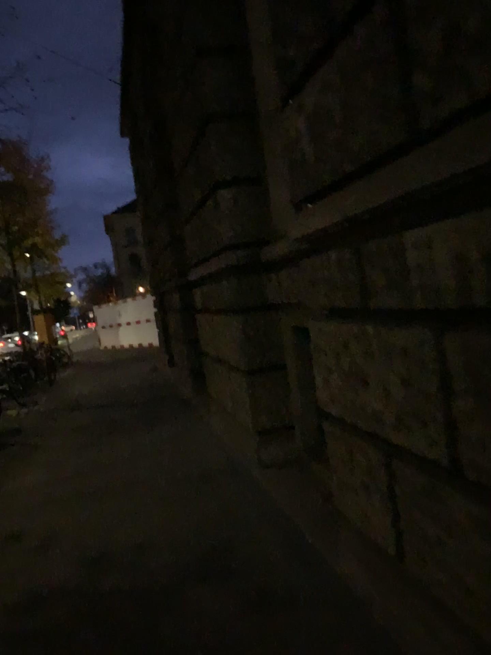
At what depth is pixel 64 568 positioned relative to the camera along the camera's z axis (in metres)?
3.27

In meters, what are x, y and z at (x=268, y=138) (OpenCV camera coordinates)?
(0.19, -1.46, 4.38)

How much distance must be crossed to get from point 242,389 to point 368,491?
2.25 meters

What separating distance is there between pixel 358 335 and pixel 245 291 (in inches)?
91.3

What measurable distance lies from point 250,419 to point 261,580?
1747 mm

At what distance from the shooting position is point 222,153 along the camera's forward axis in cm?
430

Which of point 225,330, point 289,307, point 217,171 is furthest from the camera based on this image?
point 225,330

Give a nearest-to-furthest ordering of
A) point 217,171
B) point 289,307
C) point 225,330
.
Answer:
point 289,307 → point 217,171 → point 225,330

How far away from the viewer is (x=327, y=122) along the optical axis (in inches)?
83.3

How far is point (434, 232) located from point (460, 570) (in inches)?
41.4

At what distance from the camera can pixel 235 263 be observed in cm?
452

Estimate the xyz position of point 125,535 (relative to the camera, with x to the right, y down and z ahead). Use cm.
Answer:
(-79, 142, 361)

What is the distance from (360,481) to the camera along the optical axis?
7.82 ft

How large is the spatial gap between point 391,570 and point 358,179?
1.56 metres

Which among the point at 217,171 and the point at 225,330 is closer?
the point at 217,171

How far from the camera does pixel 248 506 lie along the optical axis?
12.2ft

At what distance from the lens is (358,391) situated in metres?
2.28

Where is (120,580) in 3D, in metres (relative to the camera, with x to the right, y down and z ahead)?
(-0.68, 1.43, 3.00)

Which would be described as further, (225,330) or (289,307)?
(225,330)

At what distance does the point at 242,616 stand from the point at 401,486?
3.49 ft

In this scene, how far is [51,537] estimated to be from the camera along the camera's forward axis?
148 inches

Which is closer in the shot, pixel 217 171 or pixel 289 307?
pixel 289 307

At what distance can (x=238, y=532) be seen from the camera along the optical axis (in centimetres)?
336
